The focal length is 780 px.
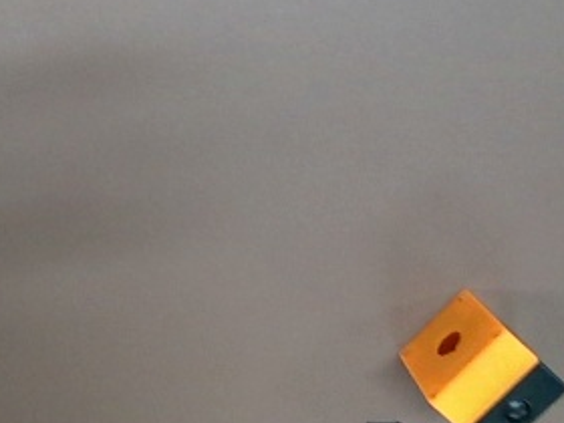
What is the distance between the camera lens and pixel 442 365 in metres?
0.565

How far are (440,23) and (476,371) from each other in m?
0.237

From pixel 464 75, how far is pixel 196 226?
0.715 feet

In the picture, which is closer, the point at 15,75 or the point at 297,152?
the point at 15,75

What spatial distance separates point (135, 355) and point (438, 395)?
21.8 centimetres

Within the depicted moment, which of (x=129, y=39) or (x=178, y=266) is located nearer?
(x=129, y=39)

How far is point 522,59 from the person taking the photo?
565 mm

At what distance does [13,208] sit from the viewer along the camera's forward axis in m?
0.543

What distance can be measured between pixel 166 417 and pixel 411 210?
0.801 ft

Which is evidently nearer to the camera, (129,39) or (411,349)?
(129,39)

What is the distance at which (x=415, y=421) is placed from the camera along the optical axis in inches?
25.05

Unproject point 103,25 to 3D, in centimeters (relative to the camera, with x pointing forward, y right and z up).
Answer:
(51.6, -12.2, 12.7)

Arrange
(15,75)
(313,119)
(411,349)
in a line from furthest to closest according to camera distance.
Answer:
(411,349) > (313,119) > (15,75)

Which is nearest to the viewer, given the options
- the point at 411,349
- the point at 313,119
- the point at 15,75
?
the point at 15,75

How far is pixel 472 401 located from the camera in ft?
1.800

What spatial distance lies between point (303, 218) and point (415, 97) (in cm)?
11.7

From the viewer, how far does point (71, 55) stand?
0.518 meters

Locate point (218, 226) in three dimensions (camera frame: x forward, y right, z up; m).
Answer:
(0.568, -0.047, -0.010)

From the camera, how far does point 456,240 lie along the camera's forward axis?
59.7 cm

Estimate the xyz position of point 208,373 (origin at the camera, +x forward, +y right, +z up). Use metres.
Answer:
(0.600, -0.057, -0.123)

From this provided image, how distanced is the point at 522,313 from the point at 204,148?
0.899ft

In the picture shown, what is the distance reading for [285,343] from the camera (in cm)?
60.2

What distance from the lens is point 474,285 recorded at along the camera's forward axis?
1.999ft
